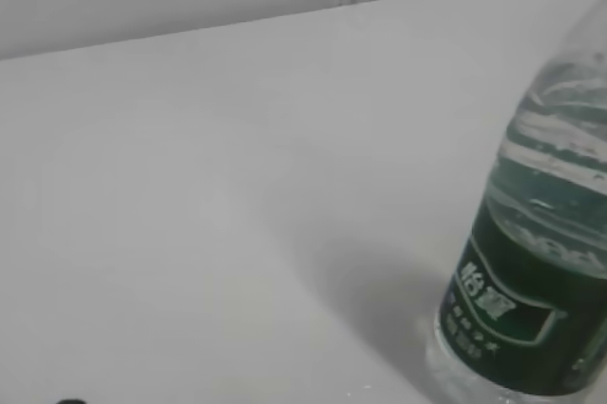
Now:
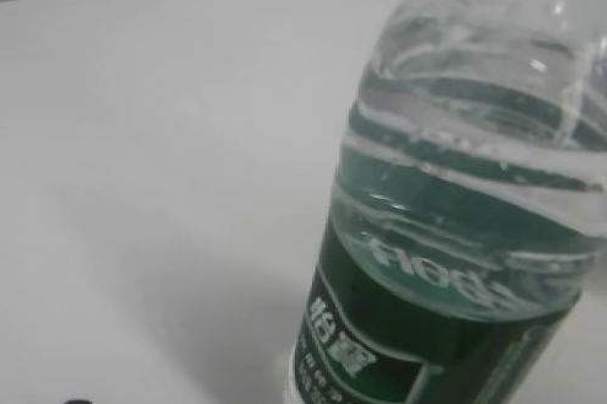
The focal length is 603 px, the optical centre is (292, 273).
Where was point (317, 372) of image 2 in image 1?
[463, 319]
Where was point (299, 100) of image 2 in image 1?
[427, 114]
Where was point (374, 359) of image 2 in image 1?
[513, 305]
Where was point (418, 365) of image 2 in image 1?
[548, 310]
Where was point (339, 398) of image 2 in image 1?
[481, 338]
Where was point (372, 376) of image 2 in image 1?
[511, 319]
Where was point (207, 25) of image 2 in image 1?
[344, 47]
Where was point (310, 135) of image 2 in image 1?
[438, 145]
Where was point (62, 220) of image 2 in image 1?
[243, 207]
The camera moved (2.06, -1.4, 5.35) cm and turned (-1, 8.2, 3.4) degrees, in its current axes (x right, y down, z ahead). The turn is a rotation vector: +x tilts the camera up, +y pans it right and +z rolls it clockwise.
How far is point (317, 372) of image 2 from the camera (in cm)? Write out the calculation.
In image 1: (463, 319)
Lens distortion: small
Corrected for the turn = (463, 319) rotated by (1, -8.2, -3.4) degrees = (375, 300)
Disparity in y = 300 - 372 = -72 px
Pixels from centre = 300 - 273 = 27 px
Depth = (focal length · move down - pixels from centre · move ahead) / disparity = (603 · (-1.4) - 27 · 5.35) / (-72) = (-844.2 - 144.45) / (-72) = -988.65 / (-72) = 13.7 cm
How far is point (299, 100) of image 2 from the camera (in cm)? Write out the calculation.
In image 1: (427, 114)
Lens distortion: small
Corrected for the turn = (427, 114) rotated by (1, -8.2, -3.4) degrees = (329, 101)
Disparity in x = 329 - 299 = 30 px
Pixels from centre = 329 - 292 = 37 px
Depth = (focal length · move right - pixels from centre · move ahead) / disparity = (603 · 2.06 - 37 · 5.35) / 30 = (1242.18 - 197.95) / 30 = 1044.23 / 30 = 34.8 cm
